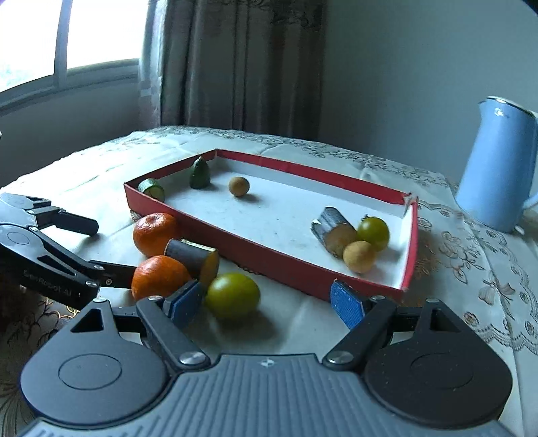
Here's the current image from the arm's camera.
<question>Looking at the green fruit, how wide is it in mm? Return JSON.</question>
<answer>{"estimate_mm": 35}</answer>
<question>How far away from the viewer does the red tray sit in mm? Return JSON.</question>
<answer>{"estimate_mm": 184}</answer>
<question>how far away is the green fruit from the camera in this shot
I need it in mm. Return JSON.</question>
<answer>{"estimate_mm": 155}</answer>
